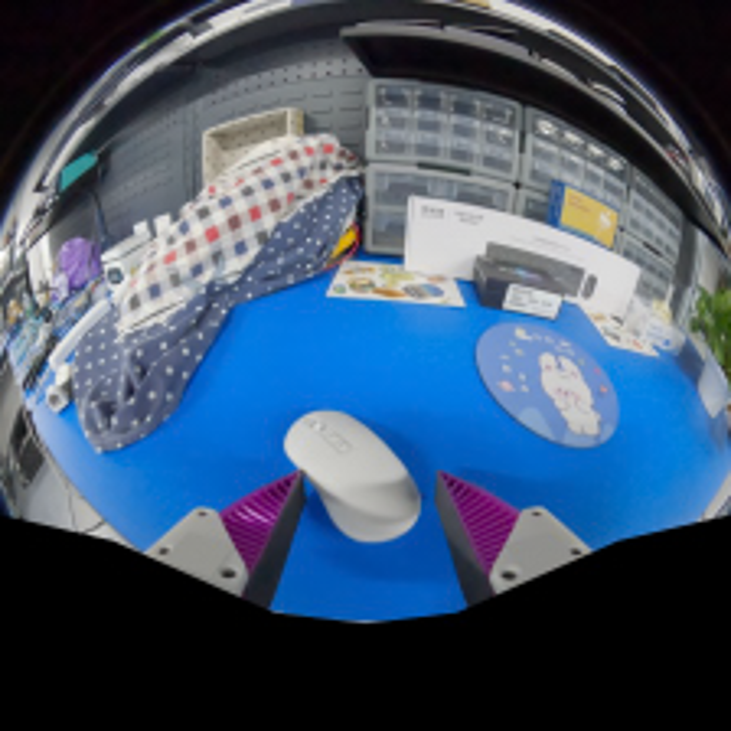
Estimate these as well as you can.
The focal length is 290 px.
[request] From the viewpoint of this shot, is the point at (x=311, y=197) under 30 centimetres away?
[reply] no
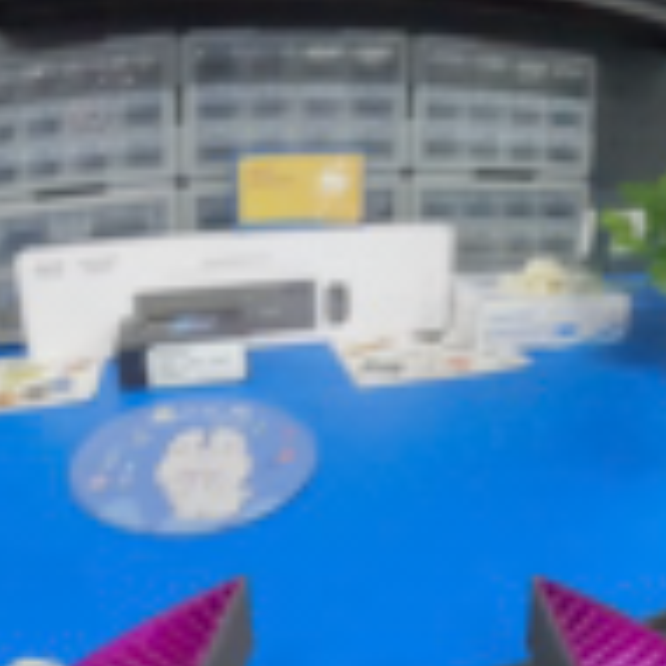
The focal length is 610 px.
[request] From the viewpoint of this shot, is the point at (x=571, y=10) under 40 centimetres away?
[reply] no
